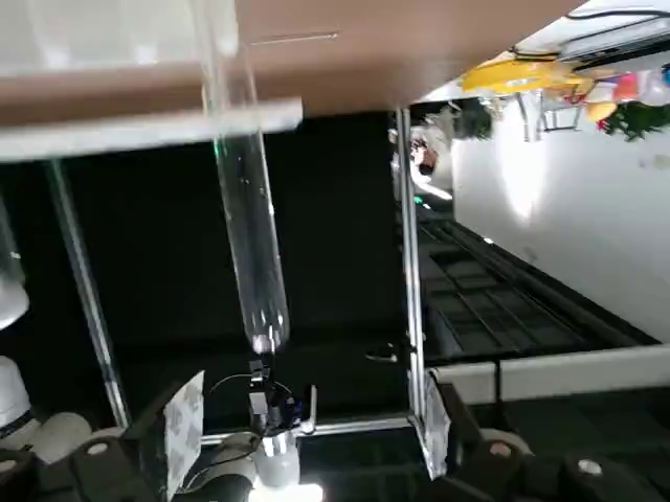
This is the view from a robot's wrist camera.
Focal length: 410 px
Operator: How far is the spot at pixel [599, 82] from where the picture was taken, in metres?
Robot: 0.836 m, roughly.
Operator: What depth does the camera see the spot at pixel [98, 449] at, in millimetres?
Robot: 96 mm, roughly.
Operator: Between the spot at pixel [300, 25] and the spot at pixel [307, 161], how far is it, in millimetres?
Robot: 1008 mm
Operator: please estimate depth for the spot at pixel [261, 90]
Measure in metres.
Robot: Roughly 0.681 m from the viewpoint.
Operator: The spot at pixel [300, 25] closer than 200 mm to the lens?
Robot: No
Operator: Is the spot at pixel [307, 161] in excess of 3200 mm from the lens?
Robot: No
